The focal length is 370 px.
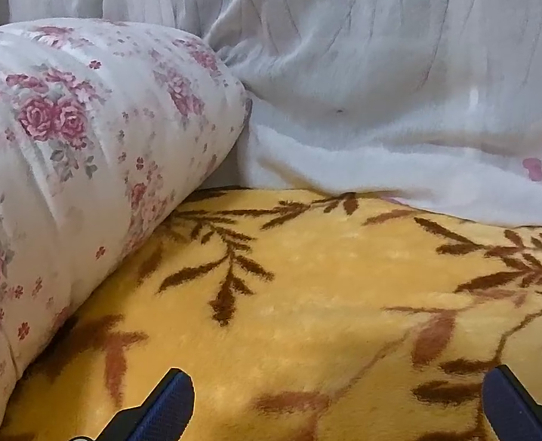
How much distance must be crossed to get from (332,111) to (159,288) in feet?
1.02

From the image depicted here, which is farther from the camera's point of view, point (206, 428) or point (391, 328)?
point (391, 328)

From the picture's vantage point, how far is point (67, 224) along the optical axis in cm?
21.6

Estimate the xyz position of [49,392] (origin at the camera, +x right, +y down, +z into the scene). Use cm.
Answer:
(-17.1, 11.5, 21.4)

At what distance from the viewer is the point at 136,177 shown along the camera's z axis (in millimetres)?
288

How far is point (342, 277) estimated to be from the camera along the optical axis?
0.31m

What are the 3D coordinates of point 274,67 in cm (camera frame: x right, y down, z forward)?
(-0.3, -21.0, 47.5)

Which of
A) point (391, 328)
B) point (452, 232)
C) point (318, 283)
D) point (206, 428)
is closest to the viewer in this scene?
point (206, 428)

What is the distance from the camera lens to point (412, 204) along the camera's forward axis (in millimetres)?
422

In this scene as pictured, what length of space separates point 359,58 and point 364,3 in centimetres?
7.4

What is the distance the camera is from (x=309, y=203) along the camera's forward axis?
463mm

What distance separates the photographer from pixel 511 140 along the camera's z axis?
0.37 metres

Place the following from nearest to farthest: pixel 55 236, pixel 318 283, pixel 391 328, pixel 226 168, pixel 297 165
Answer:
1. pixel 55 236
2. pixel 391 328
3. pixel 318 283
4. pixel 297 165
5. pixel 226 168

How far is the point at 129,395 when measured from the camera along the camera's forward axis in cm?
20.7

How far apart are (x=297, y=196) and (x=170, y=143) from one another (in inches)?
8.18

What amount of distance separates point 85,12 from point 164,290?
50.6 centimetres

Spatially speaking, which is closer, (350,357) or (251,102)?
(350,357)

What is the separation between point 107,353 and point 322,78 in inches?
15.48

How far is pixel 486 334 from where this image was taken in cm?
22.4

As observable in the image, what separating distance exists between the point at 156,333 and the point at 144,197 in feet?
0.38

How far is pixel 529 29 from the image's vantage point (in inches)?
12.03

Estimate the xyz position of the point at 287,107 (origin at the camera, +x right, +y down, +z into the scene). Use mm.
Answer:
(19, -159, 499)
